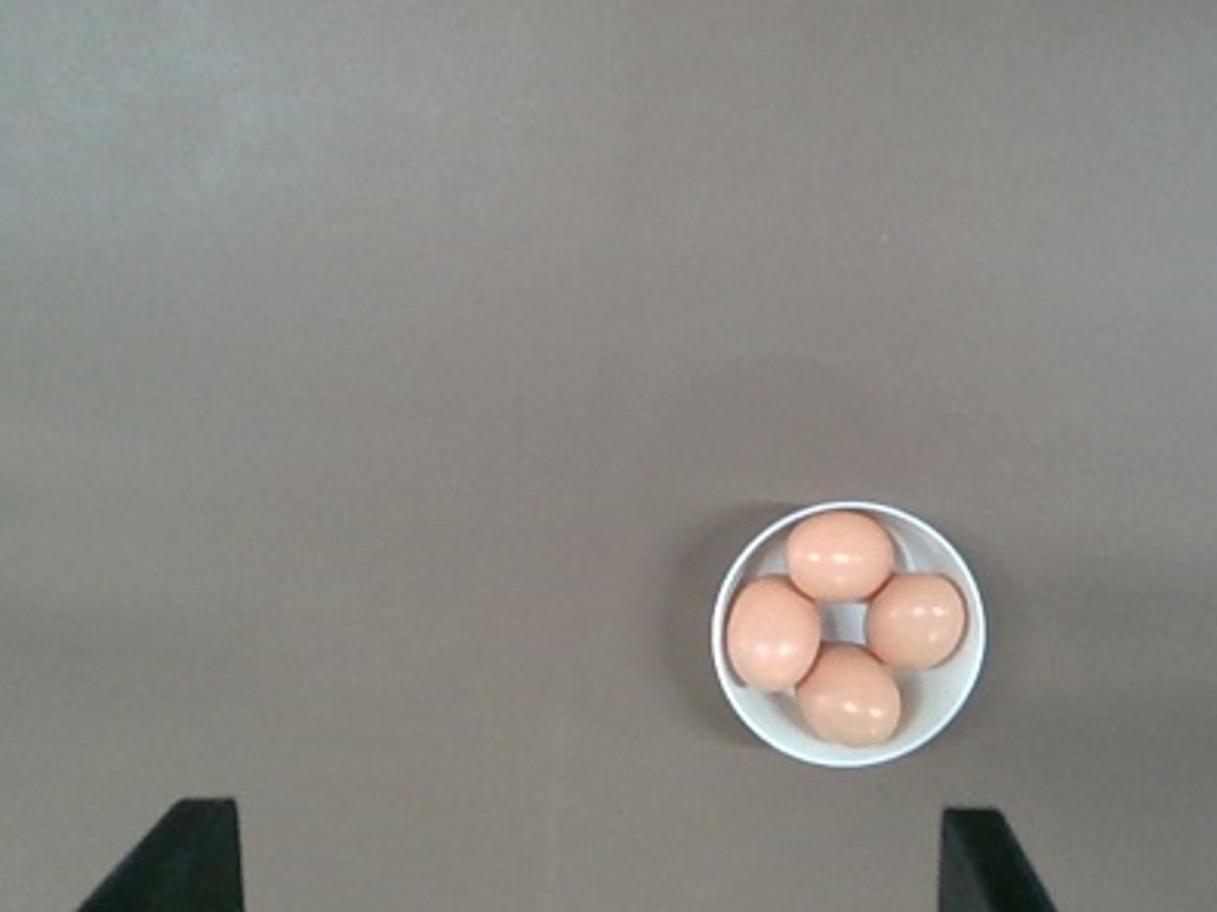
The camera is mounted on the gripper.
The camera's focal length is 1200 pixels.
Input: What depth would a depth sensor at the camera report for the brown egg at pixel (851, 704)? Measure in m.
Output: 0.505 m
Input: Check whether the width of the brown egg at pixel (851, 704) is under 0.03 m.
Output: no
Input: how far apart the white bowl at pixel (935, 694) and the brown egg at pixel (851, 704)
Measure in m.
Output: 0.048 m
